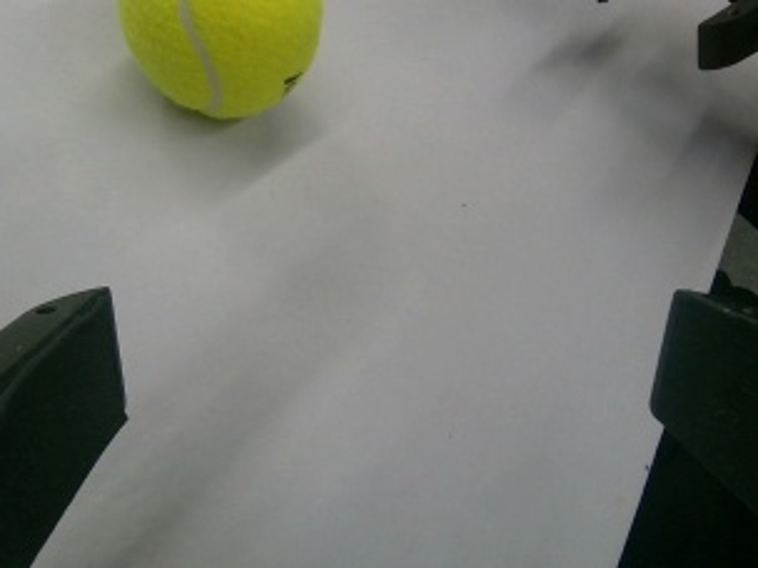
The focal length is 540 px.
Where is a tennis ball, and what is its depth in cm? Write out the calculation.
Pixel: (225, 51)
Edges: (138, 59), (310, 59)
Span in the image = 310 - 138 = 172 px
True span ≈ 5.4 cm
Distance = focal length × true span / span in the image = 540 × 5.4 / 172 = 17.0 cm
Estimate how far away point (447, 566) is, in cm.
15.8
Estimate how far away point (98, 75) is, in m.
0.192
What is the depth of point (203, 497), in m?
0.145
